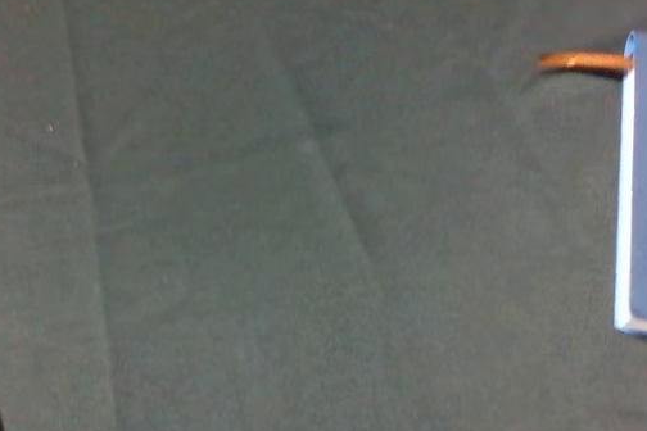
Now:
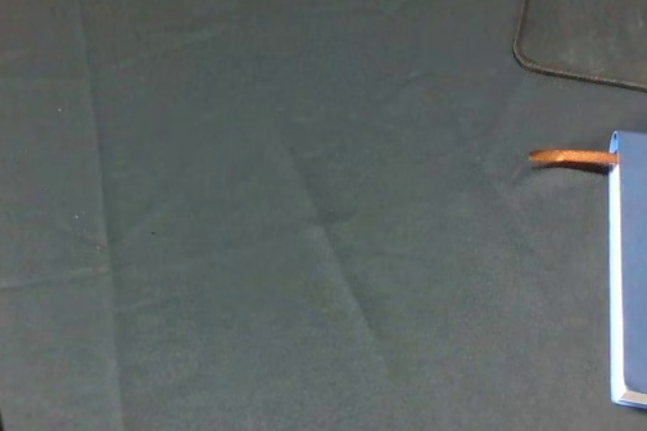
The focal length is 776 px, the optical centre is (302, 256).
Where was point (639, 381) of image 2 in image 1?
[645, 308]
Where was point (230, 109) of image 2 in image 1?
[214, 6]
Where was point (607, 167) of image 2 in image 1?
[622, 72]
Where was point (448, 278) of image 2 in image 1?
[449, 197]
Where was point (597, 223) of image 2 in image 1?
[609, 135]
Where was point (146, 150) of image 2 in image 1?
[124, 53]
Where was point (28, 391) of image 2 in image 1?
[9, 319]
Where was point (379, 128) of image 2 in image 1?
[377, 28]
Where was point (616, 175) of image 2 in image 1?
[631, 82]
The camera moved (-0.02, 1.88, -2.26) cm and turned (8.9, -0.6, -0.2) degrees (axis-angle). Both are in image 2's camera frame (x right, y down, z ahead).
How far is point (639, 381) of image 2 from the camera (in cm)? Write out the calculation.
Same point in image 1: (645, 308)
Lens distortion: small
Corrected for the turn = (645, 308) rotated by (-8.9, 0.6, 0.2) degrees = (662, 433)
Shift in y = 433 - 381 = 52 px
Pixels from centre = 433 - 256 = 177 px
Depth = (focal length * move down - pixels from centre * move ahead) / shift = (776 * 1.88 - 177 * (-2.26)) / 52 = (1458.88 - (-400.02)) / 52 = 1858.9 / 52 = 35.7 cm
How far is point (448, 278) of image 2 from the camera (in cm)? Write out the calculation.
Same point in image 1: (449, 197)
Lens distortion: small
Corrected for the turn = (449, 197) rotated by (-8.9, 0.6, 0.2) degrees = (457, 318)
Shift in y = 318 - 278 = 40 px
Pixels from centre = 318 - 256 = 62 px
Depth = (focal length * move down - pixels from centre * move ahead) / shift = (776 * 1.88 - 62 * (-2.26)) / 40 = (1458.88 - (-140.12)) / 40 = 1599 / 40 = 40.0 cm
